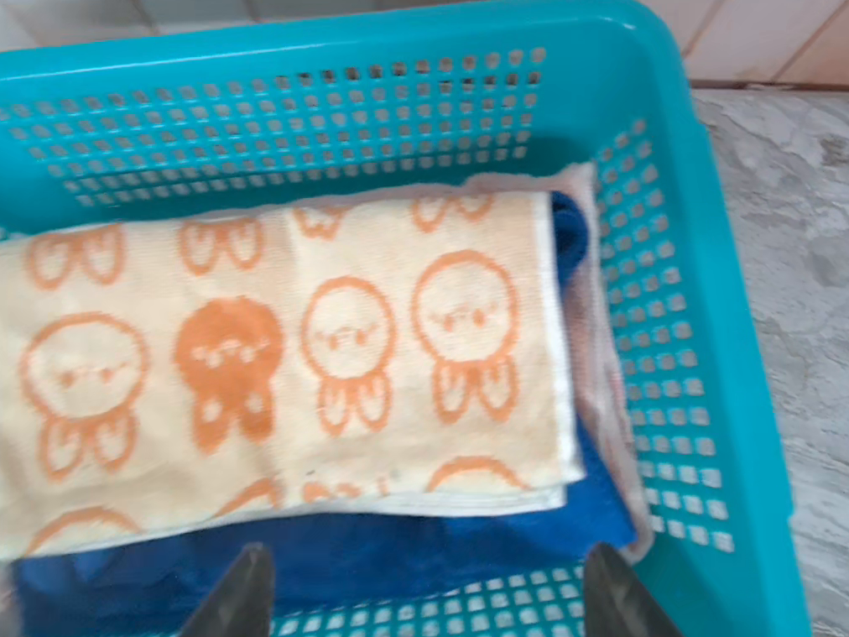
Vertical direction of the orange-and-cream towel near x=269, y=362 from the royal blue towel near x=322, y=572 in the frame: up
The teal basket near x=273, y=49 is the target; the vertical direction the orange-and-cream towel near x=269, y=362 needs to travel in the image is up.
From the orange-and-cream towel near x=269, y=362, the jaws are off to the right as seen in the photo.
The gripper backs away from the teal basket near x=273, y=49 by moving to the right.
